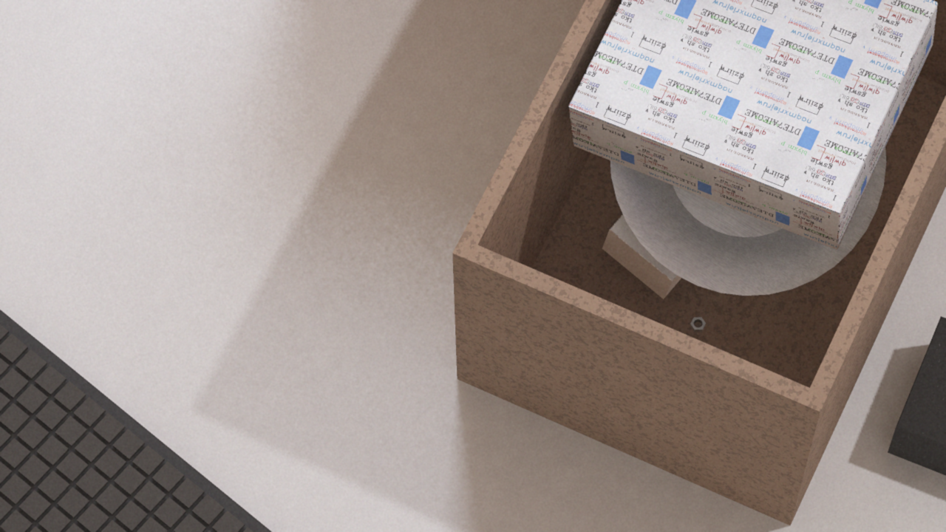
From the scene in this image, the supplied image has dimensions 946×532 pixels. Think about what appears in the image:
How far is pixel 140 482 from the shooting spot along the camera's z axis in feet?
7.045

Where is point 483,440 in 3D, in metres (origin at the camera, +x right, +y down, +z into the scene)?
(0.008, 0.124, 2.176)

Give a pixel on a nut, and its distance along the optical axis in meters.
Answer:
(701,321), 2.206 meters

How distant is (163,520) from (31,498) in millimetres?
95

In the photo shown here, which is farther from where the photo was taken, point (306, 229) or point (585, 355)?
point (306, 229)

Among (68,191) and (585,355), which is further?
(68,191)

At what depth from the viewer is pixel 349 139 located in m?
2.275

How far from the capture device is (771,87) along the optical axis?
203.8 cm

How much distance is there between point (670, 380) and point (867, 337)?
0.539 feet

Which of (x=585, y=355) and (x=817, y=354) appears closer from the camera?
(x=585, y=355)

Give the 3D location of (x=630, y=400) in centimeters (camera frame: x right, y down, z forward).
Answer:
(10.7, 9.1, 207.8)

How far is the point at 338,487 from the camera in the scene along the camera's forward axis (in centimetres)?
216.2

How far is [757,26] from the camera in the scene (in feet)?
6.746

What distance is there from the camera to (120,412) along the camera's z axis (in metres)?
2.172

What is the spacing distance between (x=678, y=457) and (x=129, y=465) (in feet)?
1.265

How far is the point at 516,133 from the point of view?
79.91 inches

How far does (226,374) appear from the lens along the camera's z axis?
219.8cm

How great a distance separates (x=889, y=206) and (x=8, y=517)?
677mm
